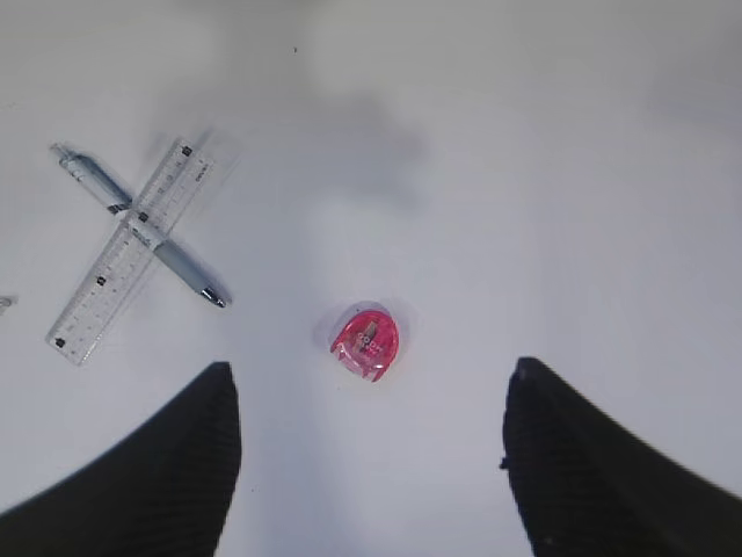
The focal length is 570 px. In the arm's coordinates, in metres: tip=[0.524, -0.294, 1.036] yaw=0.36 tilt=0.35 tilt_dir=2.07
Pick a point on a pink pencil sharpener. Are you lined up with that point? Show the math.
Pink pencil sharpener: at (365, 341)
Spot straight below the gripper: (380, 265)
Gap right in the image ≈ -0.009 m
Gap up in the image ≈ -0.046 m
Image right, in the arm's axes = (cos(yaw), sin(yaw)) = (cos(0.36), sin(0.36)) = (0.936, 0.352)
Image up, in the arm's axes = (-sin(yaw), cos(yaw)) = (-0.352, 0.936)
Move = gap right × image right + gap up × image up = -0.009 × (0.936, 0.352) + (-0.046) × (-0.352, 0.936) = (0.008, -0.046) m
New position = tip + move = (0.524, -0.294) + (0.008, -0.046) = (0.532, -0.340) m
Distance to move = √(0.008² + (-0.046)²) = 0.047 m
Lined up (within 0.02 m)? 0.047 ≥ 0.02, so no
